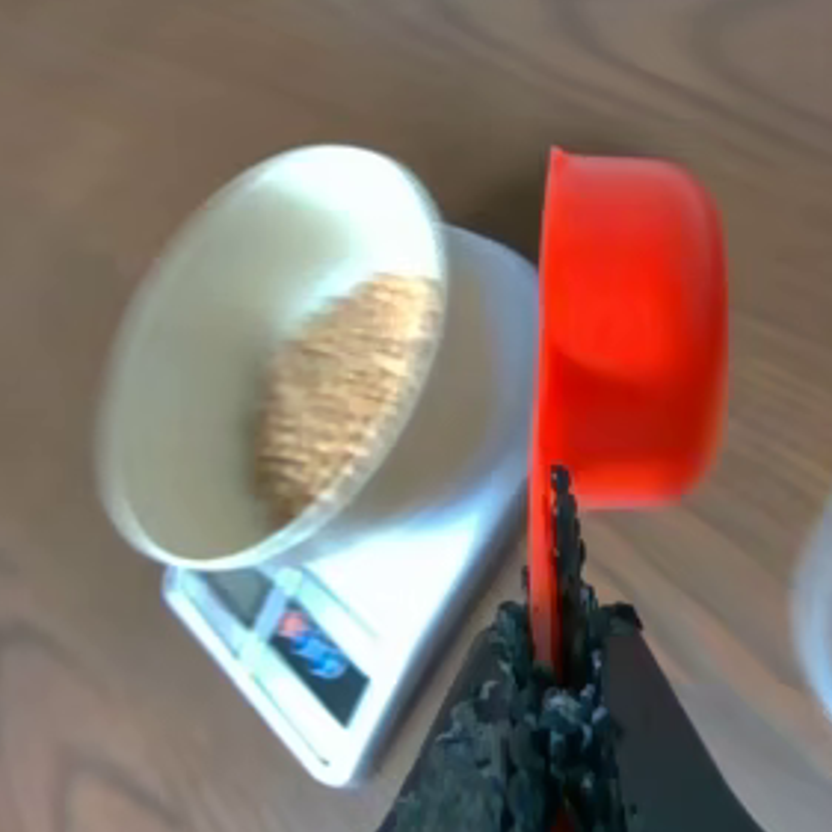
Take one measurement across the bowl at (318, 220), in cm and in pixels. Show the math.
Physical size ≈ 16.8 cm
Edges: (169, 561), (374, 151)
Size in pixels = √((374 − 169)² + (561 − 151)²) = 458 px
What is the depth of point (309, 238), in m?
0.417
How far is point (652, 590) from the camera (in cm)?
34.9
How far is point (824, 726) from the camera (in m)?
0.301
